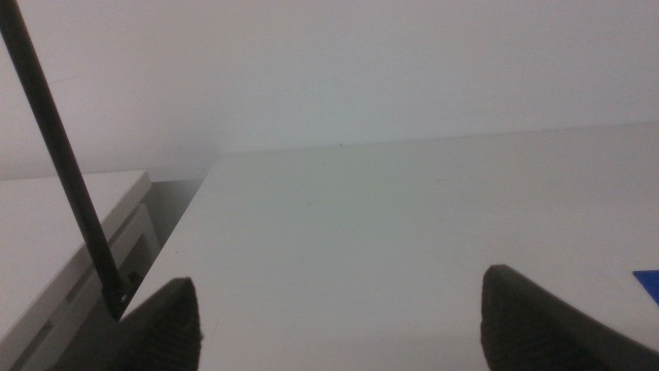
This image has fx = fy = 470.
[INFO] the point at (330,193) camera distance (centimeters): 54.9
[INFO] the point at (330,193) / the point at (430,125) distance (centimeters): 18.8
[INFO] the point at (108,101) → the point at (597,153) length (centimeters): 63.8
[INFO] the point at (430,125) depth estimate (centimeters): 63.7
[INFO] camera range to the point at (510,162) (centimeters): 57.8
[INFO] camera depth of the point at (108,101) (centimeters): 63.9
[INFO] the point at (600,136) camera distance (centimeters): 62.3
